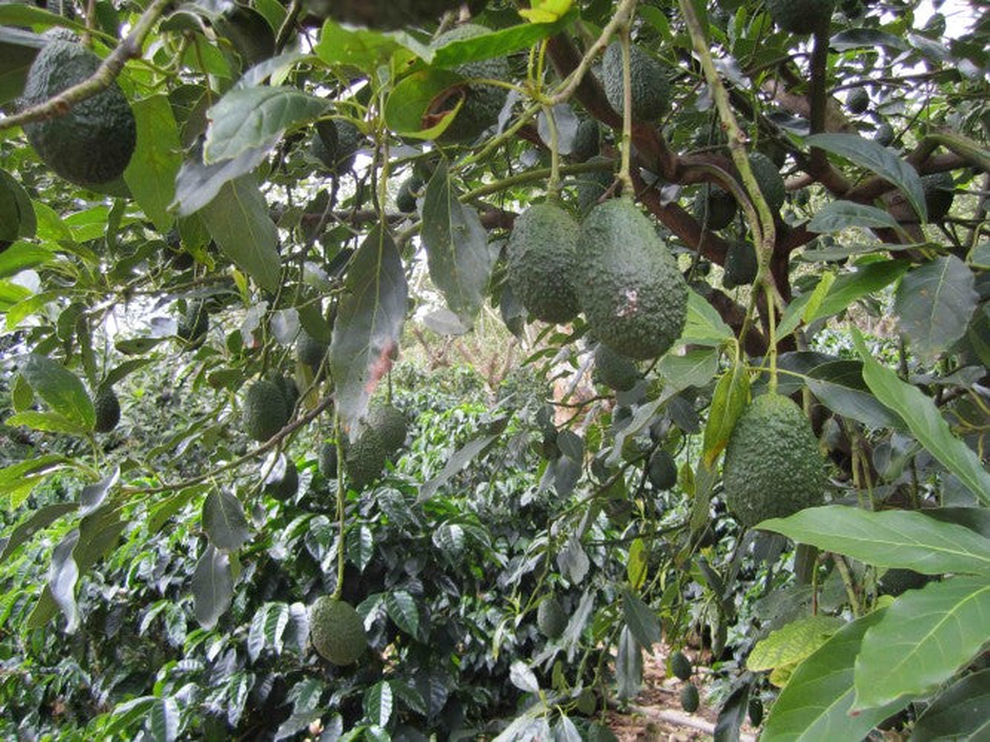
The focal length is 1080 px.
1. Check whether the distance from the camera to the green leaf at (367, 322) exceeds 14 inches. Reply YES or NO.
YES
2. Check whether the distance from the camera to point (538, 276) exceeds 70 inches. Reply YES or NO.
NO
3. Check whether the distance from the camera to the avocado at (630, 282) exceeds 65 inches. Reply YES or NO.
NO
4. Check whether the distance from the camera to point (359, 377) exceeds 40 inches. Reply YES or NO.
NO
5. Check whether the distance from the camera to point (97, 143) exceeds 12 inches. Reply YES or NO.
YES
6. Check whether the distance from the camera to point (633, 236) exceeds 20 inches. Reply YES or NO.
YES
